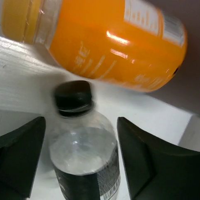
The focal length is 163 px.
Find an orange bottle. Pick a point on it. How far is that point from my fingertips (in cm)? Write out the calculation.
Where the fingertips would meet: pixel (80, 120), depth ≈ 14.9 cm
Orange bottle: pixel (106, 37), depth ≈ 8.2 cm
Forward = object depth − fingertip depth = 8.2 − 14.9 = -6.7 cm
Right of the fingertips ≈ 1.6 cm
Down from the fingertips ≈ -4.9 cm
Straight-line distance = √(forward² + right² + down²) = √((-6.7)² + 1.6² + (-4.9)²) = 8.5 cm
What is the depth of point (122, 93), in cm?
18.8
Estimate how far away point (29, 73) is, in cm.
12.3
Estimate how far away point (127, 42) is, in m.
0.086
